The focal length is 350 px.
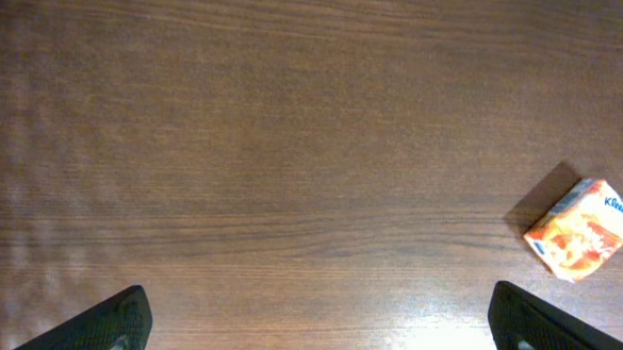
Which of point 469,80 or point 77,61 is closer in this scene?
point 77,61

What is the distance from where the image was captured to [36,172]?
9.86 inches

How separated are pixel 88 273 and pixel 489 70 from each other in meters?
0.349

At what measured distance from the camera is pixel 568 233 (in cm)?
26.8

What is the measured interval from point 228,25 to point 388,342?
28.2 centimetres

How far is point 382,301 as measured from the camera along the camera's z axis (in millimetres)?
282

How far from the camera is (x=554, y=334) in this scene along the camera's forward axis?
0.224ft

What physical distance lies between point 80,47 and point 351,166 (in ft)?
0.699

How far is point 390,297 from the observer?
283mm

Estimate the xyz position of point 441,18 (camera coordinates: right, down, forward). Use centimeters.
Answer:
(10.3, -12.4, 27.1)

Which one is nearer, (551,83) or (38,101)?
(38,101)

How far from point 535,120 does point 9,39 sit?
400 millimetres

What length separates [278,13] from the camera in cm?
25.9

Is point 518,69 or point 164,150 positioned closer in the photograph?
point 164,150

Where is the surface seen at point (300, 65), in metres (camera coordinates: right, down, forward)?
(-0.008, -0.083, 0.263)

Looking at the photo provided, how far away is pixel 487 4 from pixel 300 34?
0.153 m

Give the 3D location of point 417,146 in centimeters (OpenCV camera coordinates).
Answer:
(8.6, -2.3, 27.6)

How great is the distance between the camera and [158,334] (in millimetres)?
266

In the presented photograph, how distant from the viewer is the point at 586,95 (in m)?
0.287

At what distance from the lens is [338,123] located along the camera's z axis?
0.269 meters

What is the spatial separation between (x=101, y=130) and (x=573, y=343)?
11.17 inches
